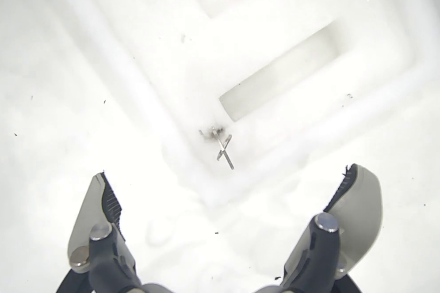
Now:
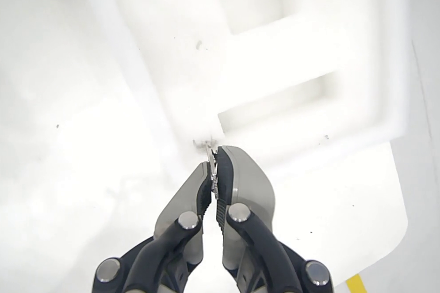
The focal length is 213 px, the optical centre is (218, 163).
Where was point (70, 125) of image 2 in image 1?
[113, 103]
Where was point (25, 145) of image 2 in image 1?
[75, 122]
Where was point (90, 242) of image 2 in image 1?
[123, 224]
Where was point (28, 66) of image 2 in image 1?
[81, 50]
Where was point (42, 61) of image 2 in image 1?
[93, 45]
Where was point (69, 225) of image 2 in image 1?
hidden
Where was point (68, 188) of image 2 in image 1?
[107, 165]
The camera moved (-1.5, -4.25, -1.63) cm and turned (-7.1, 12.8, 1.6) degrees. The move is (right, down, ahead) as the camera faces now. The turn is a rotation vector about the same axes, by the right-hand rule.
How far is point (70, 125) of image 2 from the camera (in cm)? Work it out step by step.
In image 1: (113, 103)
Lens distortion: small
With the camera's turn undone = (113, 103) rotated by (7.1, -12.8, -1.6) degrees = (35, 65)
Shift in y = 65 - 125 = -60 px
Pixels from centre = 65 - 163 = -98 px
Depth = (focal length · move down - pixels from centre · move ahead) / shift = (213 · (-4.25) - (-98) · (-1.63)) / (-60) = (-905.25 - 159.74) / (-60) = -1064.99 / (-60) = 17.7 cm
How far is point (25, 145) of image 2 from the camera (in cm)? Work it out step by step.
In image 1: (75, 122)
Lens distortion: too large to triangulate
Depth by eye ≈ 17.8 cm
